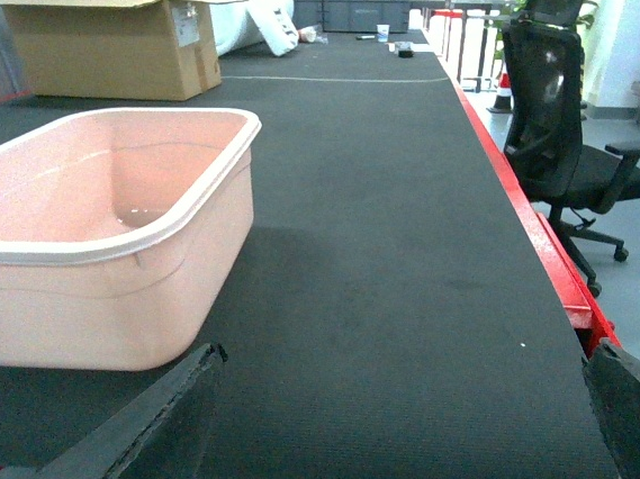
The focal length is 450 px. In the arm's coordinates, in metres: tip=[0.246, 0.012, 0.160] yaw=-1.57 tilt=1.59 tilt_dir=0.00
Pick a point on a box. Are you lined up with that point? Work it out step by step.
Box: at (119, 268)
Where the gripper would land, going straight down: below the picture
Error right in the picture ≈ -0.169 m
Error up in the picture ≈ 0.171 m
Picture right, in the arm's axes = (cos(yaw), sin(yaw)) = (cos(-1.57), sin(-1.57)) = (0.001, -1.000)
Picture up, in the arm's axes = (-sin(yaw), cos(yaw)) = (1.000, 0.001)
Move = error right · picture right + error up · picture up = -0.169 · (0.001, -1.000) + 0.171 · (1.000, 0.001) = (0.171, 0.169) m
New position = tip + move = (0.246, 0.012) + (0.171, 0.169) = (0.417, 0.181) m
Distance to move = √(0.171² + 0.169²) = 0.240 m
Lined up (within 0.02 m)? 0.240 ≥ 0.02, so no
